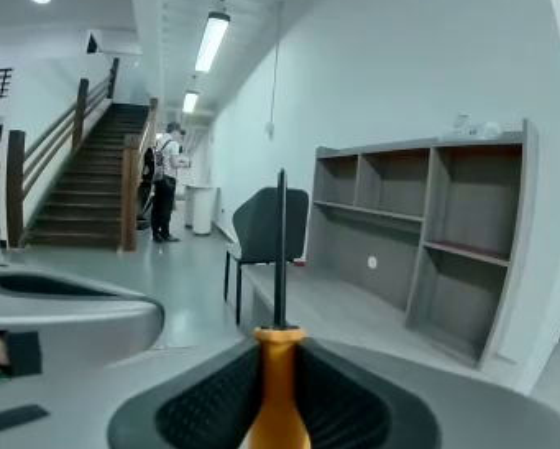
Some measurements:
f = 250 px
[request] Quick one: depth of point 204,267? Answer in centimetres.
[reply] Roughly 233.6cm.
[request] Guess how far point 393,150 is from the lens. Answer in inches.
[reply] Roughly 29.2in.
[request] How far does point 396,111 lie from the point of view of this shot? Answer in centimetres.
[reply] Roughly 85.6cm.
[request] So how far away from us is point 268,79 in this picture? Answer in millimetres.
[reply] Roughly 2077mm.
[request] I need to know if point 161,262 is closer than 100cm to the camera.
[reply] Nope.
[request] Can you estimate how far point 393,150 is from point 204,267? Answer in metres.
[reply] Roughly 2.046m.
